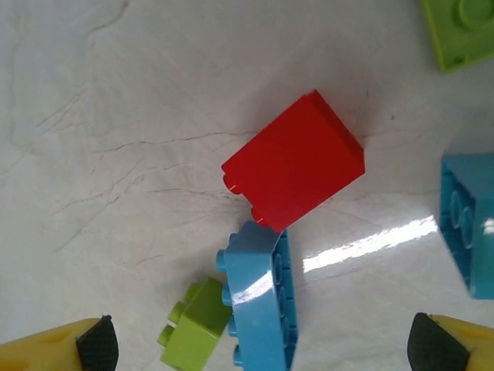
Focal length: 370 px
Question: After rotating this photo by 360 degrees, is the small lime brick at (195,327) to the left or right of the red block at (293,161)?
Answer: left

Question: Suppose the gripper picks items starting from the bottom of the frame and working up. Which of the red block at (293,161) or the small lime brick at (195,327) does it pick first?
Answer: the small lime brick

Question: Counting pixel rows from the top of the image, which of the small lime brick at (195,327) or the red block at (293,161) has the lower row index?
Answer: the red block

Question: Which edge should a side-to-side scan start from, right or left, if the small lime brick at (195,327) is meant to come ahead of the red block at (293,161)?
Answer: left

